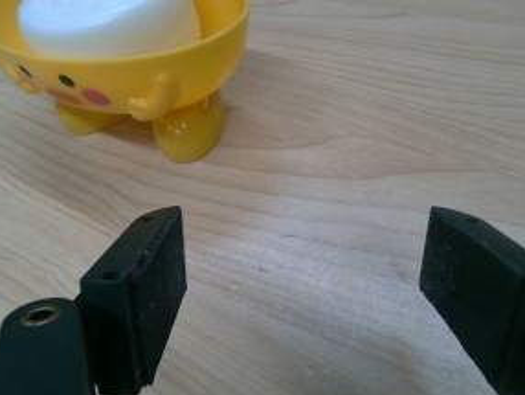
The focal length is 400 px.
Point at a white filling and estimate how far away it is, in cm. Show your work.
Location: (107, 22)
Endpoints: (21, 29), (197, 29)
Apparent span = 197 - 21 = 176 px
Actual span ~ 6.2 cm
Distance = focal length * actual span / apparent span = 400 * 6.2 / 176 = 14.1 cm
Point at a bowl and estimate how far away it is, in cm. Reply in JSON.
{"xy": [116, 78], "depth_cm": 13.3}
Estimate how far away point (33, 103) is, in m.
0.217
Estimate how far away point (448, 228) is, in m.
0.089
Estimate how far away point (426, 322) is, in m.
0.125
